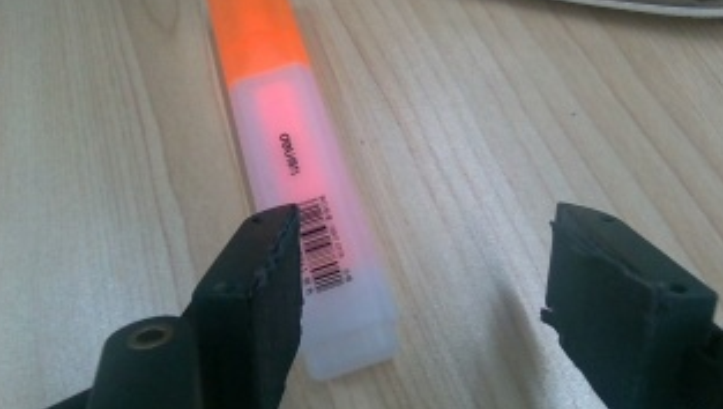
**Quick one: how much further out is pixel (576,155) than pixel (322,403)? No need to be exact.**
2 centimetres

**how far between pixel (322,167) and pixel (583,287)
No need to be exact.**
7 centimetres

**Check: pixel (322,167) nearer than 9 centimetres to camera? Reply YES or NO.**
NO

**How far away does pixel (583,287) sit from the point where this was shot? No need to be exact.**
8 centimetres

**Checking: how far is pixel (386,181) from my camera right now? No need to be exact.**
14 centimetres

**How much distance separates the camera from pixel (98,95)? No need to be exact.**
16 centimetres

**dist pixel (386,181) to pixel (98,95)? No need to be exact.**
10 centimetres

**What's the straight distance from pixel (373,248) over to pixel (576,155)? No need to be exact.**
6 centimetres

